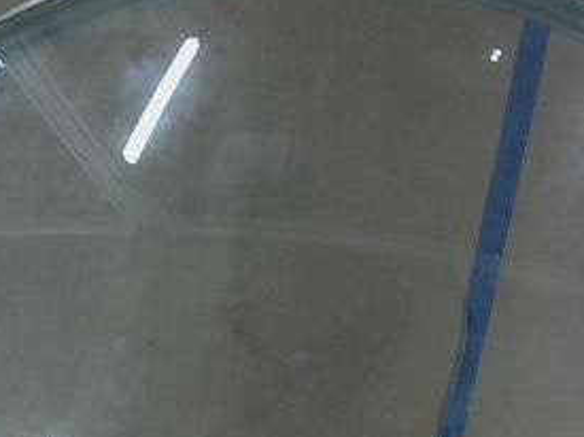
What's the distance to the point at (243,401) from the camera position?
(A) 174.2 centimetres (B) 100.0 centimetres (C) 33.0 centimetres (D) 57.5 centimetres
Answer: (C) 33.0 centimetres
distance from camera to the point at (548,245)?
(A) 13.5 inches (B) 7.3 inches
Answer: (A) 13.5 inches
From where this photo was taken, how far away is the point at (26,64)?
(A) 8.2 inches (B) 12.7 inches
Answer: (A) 8.2 inches
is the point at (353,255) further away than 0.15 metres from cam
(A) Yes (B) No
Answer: (A) Yes
